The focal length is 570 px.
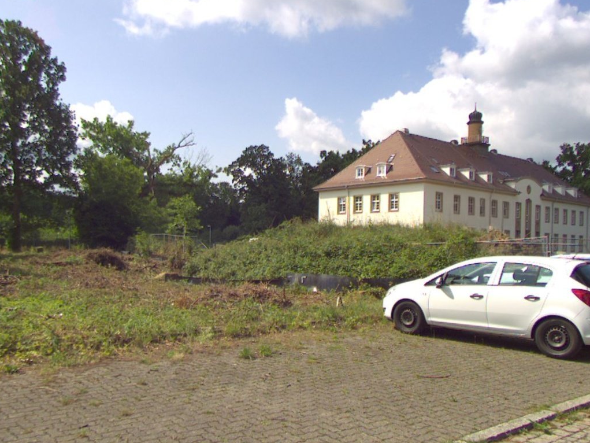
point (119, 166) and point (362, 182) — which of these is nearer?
point (119, 166)

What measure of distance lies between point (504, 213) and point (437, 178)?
16.6 metres

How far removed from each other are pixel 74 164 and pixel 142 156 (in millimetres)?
14592

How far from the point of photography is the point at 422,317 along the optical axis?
34.6 ft

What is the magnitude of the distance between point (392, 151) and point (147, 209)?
107 ft

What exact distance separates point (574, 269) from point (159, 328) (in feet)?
20.8

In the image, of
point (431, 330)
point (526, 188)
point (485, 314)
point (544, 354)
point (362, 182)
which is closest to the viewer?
point (544, 354)

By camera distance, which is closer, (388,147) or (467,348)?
(467,348)

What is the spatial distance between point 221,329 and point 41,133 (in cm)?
5264

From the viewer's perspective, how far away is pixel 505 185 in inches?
3103

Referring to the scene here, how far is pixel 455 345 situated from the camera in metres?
9.62

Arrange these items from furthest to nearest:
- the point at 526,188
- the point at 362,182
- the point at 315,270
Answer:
the point at 526,188 → the point at 362,182 → the point at 315,270

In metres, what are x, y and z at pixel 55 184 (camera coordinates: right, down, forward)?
(-24.63, -3.77, 56.72)

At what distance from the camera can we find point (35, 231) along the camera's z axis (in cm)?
6133

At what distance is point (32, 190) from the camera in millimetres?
55952

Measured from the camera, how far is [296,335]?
31.7 feet

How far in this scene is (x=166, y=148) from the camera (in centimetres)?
7667

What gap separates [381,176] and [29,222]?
40.9 metres

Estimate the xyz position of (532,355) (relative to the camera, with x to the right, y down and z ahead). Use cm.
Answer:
(351, 194, 906)

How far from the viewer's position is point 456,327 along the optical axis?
34.5ft

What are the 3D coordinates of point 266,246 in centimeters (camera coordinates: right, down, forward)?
(-149, 122, 2926)

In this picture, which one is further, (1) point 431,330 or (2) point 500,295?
(1) point 431,330

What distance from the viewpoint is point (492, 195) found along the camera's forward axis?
77159 mm
